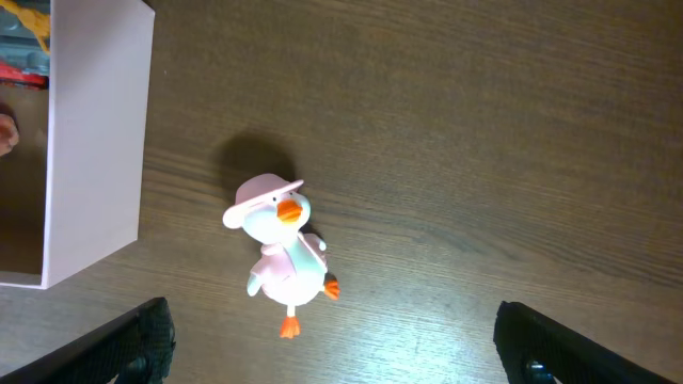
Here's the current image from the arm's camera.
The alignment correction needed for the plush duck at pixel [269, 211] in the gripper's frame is 50 millimetres left and 44 millimetres down.
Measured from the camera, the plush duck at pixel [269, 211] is 246 millimetres away.
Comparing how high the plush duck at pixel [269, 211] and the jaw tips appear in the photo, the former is higher.
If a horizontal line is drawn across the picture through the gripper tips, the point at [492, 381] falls below it.
